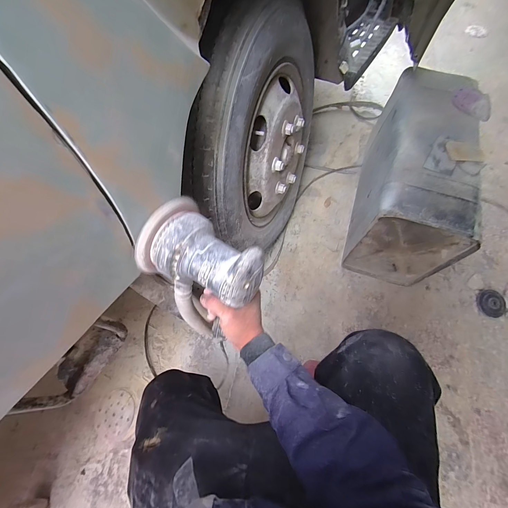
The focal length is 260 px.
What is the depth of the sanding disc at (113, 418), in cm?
86.7
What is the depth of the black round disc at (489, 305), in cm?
91.8
